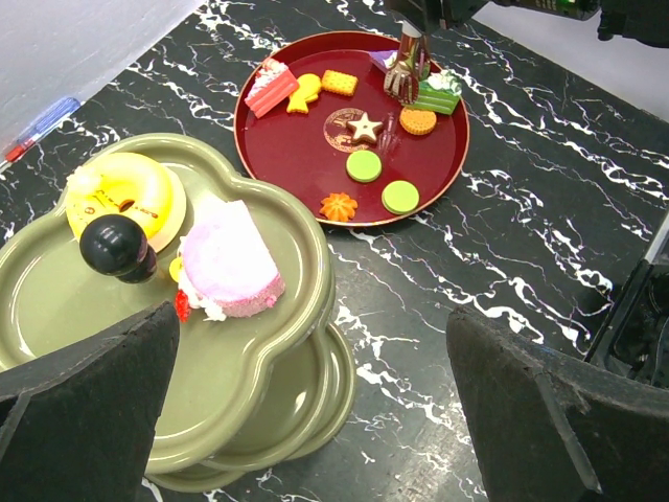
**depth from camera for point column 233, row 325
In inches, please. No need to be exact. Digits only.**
10

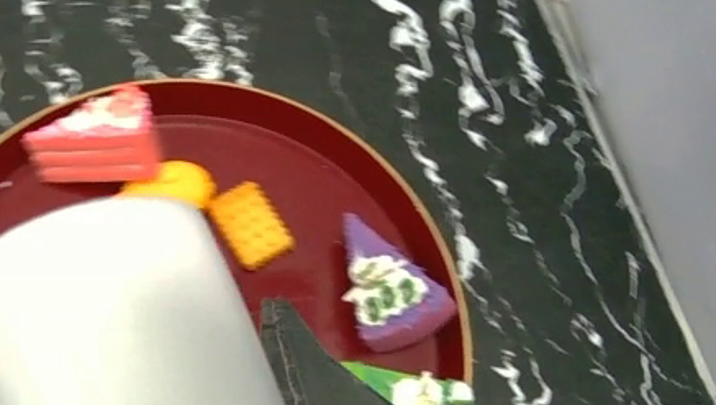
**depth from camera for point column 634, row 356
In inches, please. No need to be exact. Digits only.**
17

